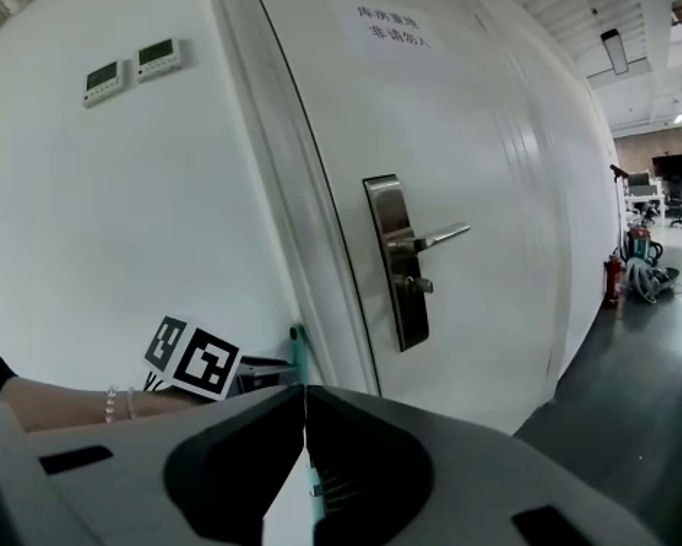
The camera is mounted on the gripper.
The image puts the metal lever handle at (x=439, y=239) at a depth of 374 millimeters.
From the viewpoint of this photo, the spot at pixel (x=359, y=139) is 357 millimeters away.
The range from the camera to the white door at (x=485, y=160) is 480 millimeters.
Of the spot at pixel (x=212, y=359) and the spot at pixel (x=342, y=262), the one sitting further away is the spot at pixel (x=342, y=262).
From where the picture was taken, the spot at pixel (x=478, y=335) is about 522 millimeters away.
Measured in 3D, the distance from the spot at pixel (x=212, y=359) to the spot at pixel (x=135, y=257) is 226 millimeters.
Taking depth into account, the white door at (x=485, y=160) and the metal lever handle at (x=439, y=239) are 319 millimeters apart.
